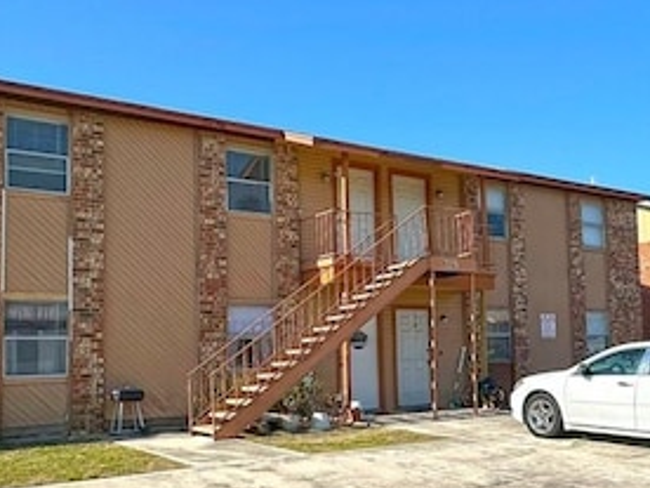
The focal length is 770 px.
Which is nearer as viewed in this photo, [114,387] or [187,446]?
[187,446]

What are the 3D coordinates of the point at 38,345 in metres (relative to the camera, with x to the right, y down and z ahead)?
(-4.55, 1.70, 13.66)

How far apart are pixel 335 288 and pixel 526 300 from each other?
18.4 ft

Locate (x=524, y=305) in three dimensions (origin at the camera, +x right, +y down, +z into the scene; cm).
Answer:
(496, 152, 1867)

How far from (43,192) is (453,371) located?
904 cm

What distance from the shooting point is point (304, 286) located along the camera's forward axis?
15.9 metres

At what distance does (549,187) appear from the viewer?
1964 centimetres

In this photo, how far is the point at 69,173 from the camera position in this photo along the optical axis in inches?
563

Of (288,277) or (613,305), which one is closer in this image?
(288,277)

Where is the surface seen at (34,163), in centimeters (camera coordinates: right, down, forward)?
(-468, -127, 1413)

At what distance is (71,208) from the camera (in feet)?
46.5

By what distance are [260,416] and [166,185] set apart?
4.74 m

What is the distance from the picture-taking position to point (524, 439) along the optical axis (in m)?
11.1

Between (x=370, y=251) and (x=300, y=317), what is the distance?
1.93m

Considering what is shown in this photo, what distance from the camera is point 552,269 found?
63.6 feet

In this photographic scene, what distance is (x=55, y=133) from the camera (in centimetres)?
1438

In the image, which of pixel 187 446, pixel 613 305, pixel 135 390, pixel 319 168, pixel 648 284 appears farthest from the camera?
pixel 648 284

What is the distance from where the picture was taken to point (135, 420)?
1393cm

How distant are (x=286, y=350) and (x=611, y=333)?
10391mm

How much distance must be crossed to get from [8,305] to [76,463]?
14.2ft

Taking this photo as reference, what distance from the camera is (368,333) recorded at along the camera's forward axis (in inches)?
658

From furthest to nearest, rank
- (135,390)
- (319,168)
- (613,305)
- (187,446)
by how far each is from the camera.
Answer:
(613,305)
(319,168)
(135,390)
(187,446)

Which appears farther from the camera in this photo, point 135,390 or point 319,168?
point 319,168
